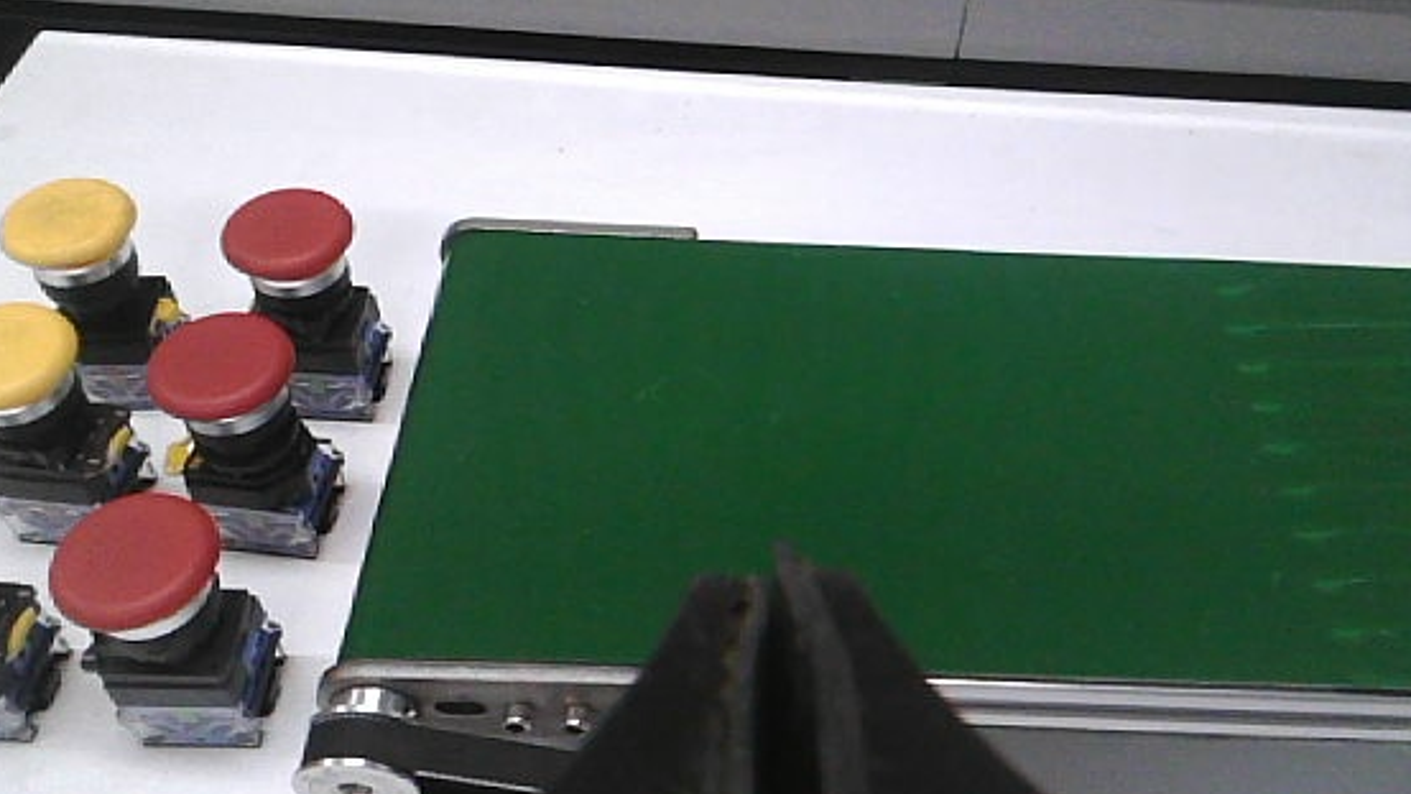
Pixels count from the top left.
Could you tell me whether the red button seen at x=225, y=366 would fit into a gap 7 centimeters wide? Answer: yes
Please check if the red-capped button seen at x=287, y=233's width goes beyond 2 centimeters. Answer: yes
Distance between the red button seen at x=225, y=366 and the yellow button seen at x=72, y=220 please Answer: Just about 8.0 centimeters.
